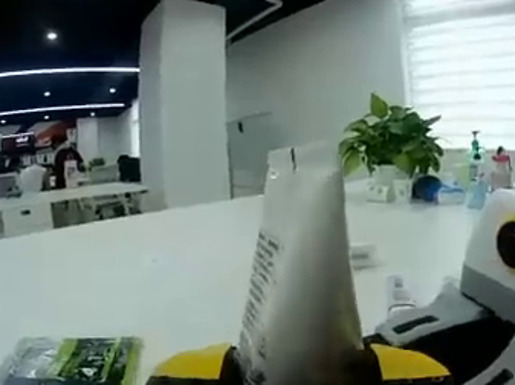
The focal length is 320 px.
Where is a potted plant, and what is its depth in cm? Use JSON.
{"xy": [391, 141], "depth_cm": 104.0}
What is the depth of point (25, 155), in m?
3.385
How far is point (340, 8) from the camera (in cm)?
280.5
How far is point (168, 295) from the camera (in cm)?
39.9
